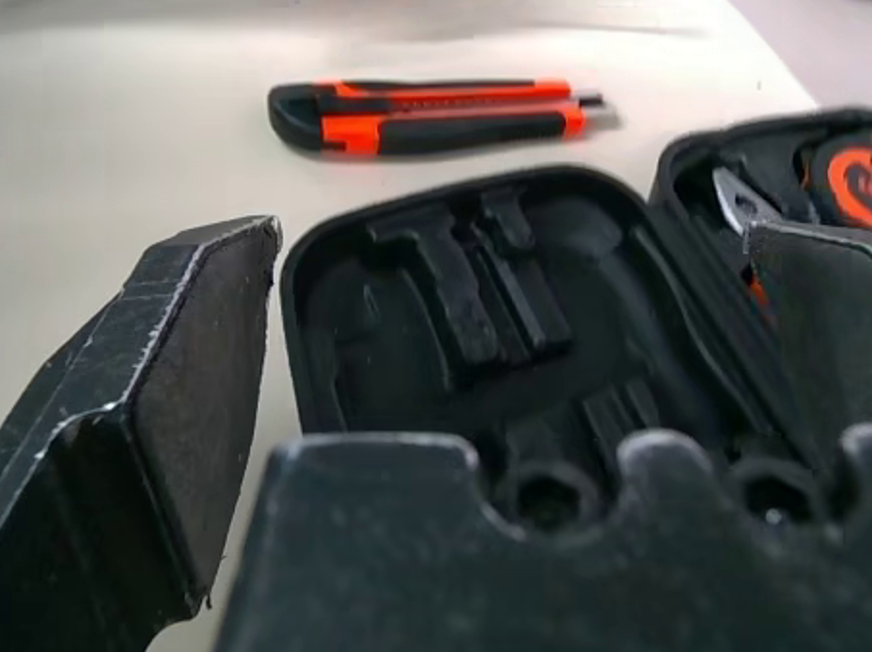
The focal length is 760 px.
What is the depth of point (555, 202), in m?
0.296
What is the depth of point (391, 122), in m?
0.321
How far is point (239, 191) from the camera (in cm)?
30.6
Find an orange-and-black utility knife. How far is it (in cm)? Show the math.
Location: (360, 118)
Endpoints: (270, 118), (595, 118)
Span in pixels = 595 − 270 = 325 px
True span ≈ 14.5 cm
Distance = focal length × true span / span in pixels = 760 × 14.5 / 325 = 33.9 cm
